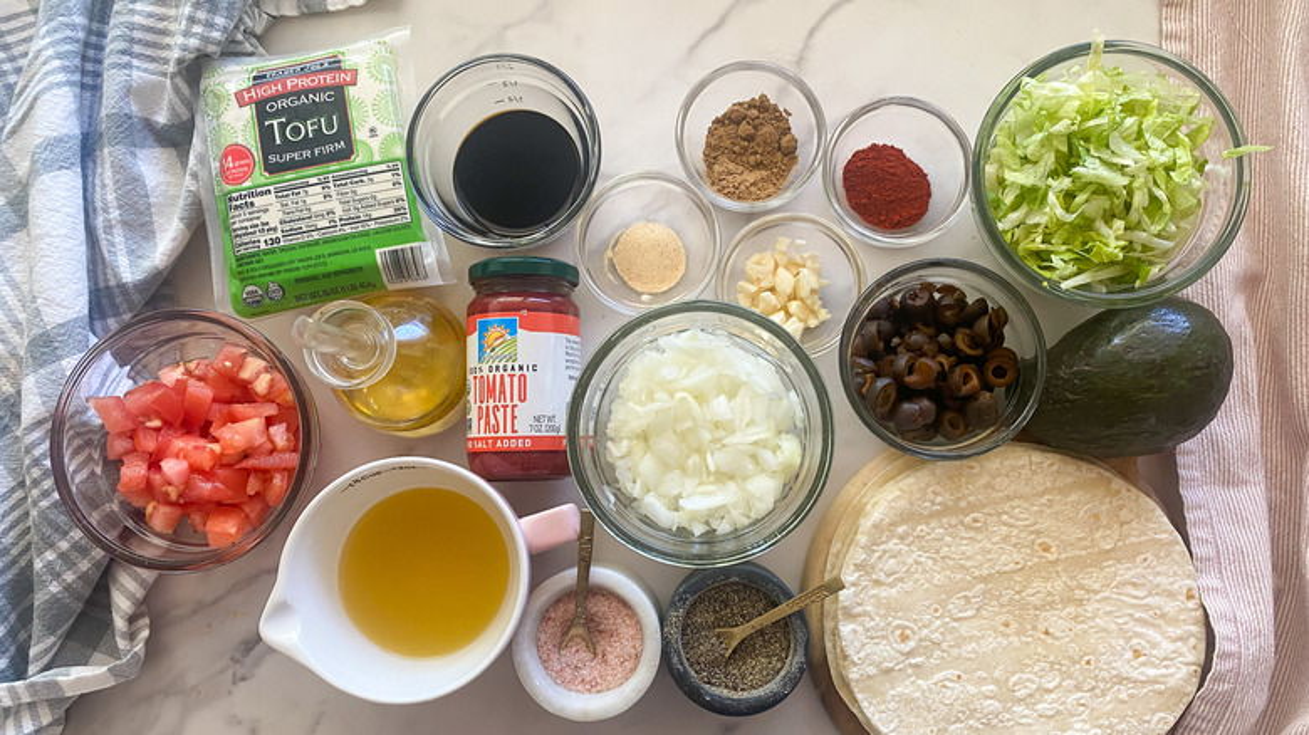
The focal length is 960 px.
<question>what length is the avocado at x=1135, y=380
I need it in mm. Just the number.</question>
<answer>111</answer>
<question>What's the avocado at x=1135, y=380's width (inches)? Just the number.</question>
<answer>2.9</answer>
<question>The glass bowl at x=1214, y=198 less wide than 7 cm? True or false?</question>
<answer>false</answer>
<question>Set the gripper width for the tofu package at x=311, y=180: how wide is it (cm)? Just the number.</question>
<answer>11.0</answer>
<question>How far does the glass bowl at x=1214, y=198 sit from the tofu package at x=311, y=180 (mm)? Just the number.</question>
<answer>482</answer>
